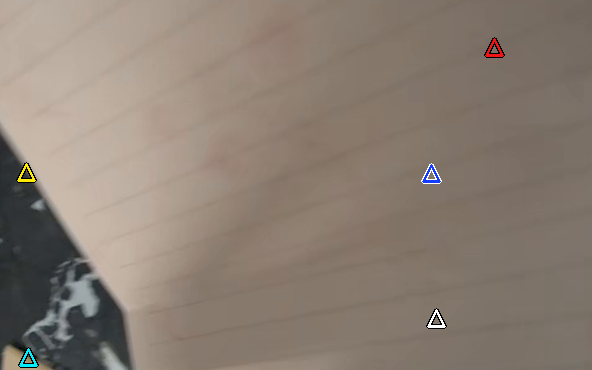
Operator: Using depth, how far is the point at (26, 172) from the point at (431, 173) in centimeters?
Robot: 10.8 centimetres
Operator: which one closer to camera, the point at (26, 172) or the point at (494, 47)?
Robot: the point at (494, 47)
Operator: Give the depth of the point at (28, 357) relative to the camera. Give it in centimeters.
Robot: 11.2 centimetres
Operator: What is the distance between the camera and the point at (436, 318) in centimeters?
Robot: 9.2 centimetres
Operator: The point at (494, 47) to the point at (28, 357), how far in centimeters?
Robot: 14.0 centimetres
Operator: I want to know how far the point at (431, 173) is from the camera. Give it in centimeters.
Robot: 8.9 centimetres
